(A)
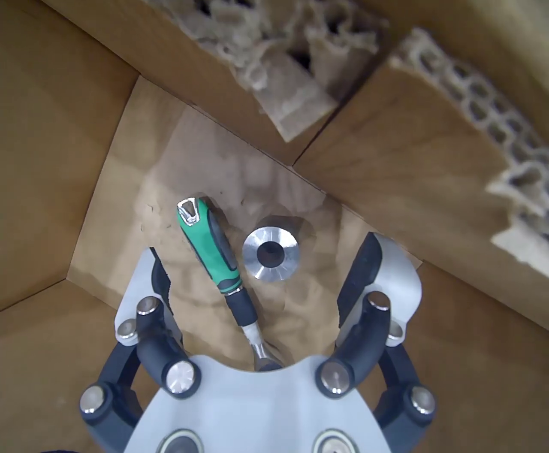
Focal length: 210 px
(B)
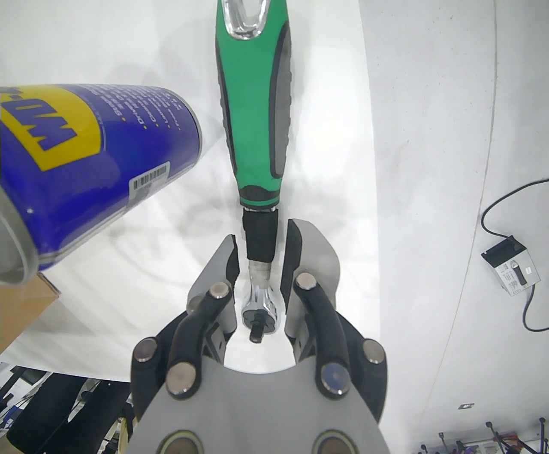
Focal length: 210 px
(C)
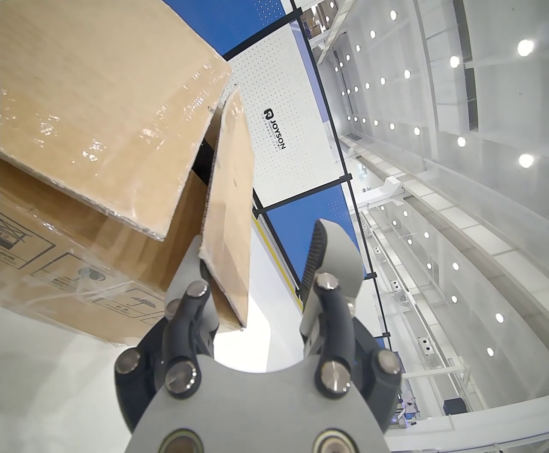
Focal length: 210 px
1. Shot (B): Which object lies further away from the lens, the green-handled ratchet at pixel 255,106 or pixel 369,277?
pixel 369,277
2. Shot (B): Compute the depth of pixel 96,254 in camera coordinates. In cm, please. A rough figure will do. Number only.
18
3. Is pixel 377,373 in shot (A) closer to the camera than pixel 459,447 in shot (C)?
Yes
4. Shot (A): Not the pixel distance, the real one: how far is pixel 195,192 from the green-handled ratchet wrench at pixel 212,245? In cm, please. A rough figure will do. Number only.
5
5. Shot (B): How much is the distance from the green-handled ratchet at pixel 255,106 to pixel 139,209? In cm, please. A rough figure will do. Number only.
12
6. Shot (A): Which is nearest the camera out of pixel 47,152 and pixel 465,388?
pixel 465,388
